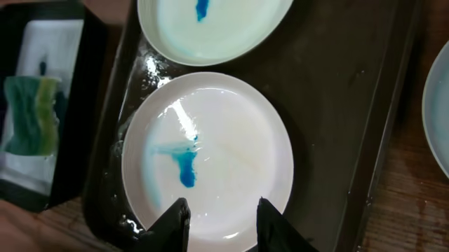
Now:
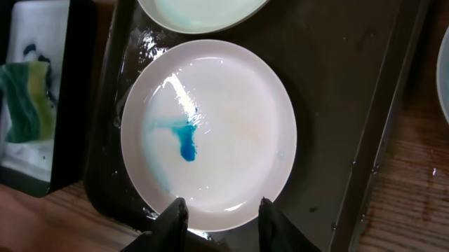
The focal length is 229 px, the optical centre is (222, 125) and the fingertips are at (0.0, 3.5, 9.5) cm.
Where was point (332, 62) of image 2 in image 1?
[327, 96]
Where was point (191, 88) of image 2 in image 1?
[192, 116]
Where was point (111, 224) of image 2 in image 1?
[106, 249]
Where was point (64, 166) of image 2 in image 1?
[64, 183]
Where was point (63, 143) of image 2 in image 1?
[65, 161]
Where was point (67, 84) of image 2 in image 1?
[73, 105]
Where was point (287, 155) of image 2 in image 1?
[284, 185]
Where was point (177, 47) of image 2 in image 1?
[180, 77]
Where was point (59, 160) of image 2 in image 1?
[60, 178]
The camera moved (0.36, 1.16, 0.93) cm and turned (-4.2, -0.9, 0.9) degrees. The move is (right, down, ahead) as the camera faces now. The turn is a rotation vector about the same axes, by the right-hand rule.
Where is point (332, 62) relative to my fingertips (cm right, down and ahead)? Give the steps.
Same point in image 1: (327, 96)
Lens distortion: small
Without the rotation = (327, 96) rotated by (4.2, 0.9, -0.9) degrees = (332, 77)
Shift in y = 77 − 62 = 15 px
Pixels from centre = 77 − 125 = -48 px
Depth = (focal length × move down − pixels from centre × move ahead) / shift = (229 × 1.16 − (-48) × 0.93) / 15 = (265.64 − (-44.64)) / 15 = 310.28 / 15 = 20.7 cm
Right of the camera ≈ 10.1 cm
Down from the camera ≈ -5.7 cm
Offset = (right, down, depth) − fingertips = (10.1, -5.7, 20.7) − (0.0, 3.5, 9.5) = (10.1, -9.2, 11.2) cm
Is that point where the fingertips would close? no
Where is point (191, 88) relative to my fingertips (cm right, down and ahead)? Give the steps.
Same point in image 1: (192, 116)
Lens distortion: small
Without the rotation = (192, 116) rotated by (4.2, 0.9, -0.9) degrees = (195, 100)
Shift in y = 100 − 88 = 12 px
Pixels from centre = 100 − 125 = -25 px
Depth = (focal length × move down − pixels from centre × move ahead) / shift = (229 × 1.16 − (-25) × 0.93) / 12 = (265.64 − (-23.25)) / 12 = 288.89 / 12 = 24.1 cm
Right of the camera = (x − centre x) × depth / focal length = (191 − 222) × 24.1 / 229 = -3.3 cm
Down from the camera = (y − centre y) × depth / focal length = (88 − 125) × 24.1 / 229 = -3.9 cm
Offset = (right, down, depth) − fingertips = (-3.3, -3.9, 24.1) − (0.0, 3.5, 9.5) = (-3.3, -7.4, 14.6) cm
Is that point where the fingertips would close? no
